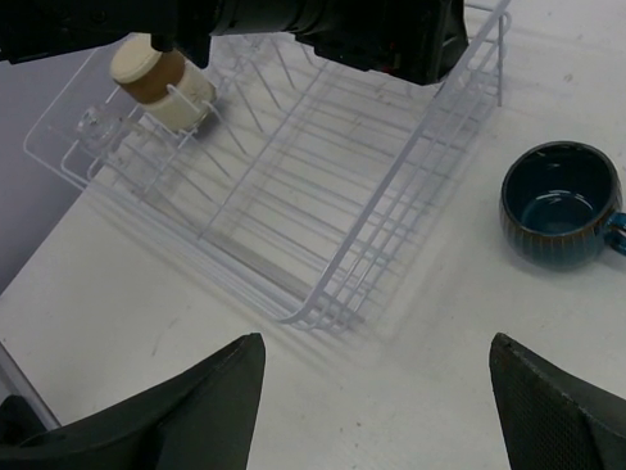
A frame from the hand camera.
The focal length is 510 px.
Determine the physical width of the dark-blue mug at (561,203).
I'd estimate 0.077 m.

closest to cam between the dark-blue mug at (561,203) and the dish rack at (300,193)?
Looks like the dark-blue mug.

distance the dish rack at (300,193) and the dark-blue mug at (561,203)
0.243 m or so.

